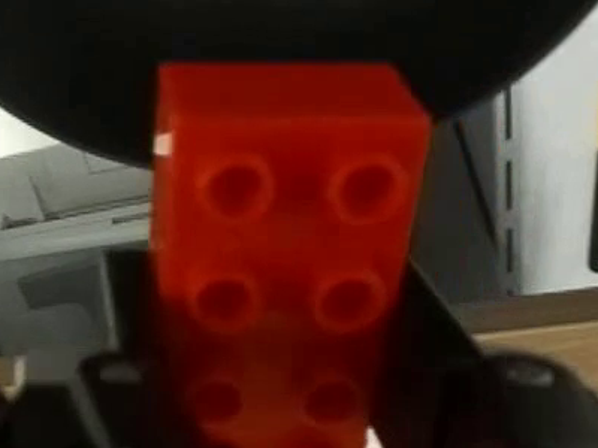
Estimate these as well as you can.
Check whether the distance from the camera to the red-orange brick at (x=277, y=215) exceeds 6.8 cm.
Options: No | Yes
Yes

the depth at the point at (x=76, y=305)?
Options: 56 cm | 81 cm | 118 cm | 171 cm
118 cm

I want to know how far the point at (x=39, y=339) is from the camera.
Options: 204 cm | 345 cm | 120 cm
120 cm

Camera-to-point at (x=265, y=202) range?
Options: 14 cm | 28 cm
14 cm

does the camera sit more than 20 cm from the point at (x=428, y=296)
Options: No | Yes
No

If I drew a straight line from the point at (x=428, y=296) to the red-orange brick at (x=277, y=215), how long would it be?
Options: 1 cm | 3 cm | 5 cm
3 cm

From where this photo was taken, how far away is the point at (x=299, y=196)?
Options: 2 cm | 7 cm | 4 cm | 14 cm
14 cm

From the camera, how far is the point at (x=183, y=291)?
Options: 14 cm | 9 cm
14 cm

